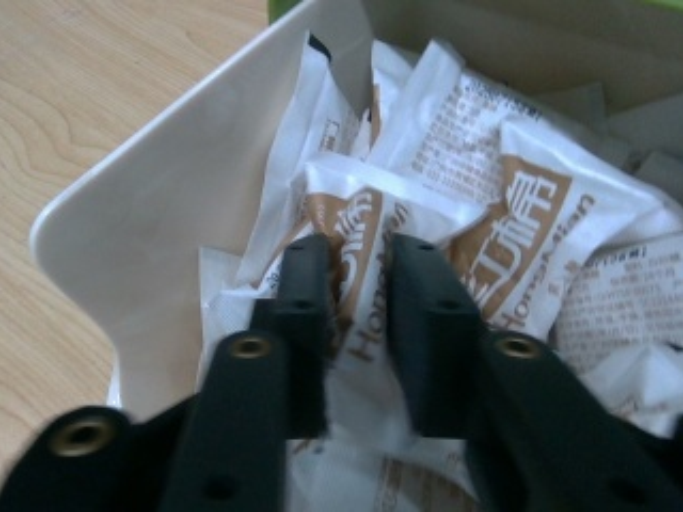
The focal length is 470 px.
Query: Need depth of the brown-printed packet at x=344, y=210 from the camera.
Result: 3.7 inches
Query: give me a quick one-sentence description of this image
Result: A black gripper is reaching into a pale bin full of small white packets with brown printing, on a wood-grain surface.
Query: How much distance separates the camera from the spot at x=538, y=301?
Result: 4.4 inches
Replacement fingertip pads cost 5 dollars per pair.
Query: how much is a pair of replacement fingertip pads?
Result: 5 dollars
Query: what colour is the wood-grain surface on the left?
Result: It's light tan.
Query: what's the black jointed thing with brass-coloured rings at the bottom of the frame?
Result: the robot's gripper
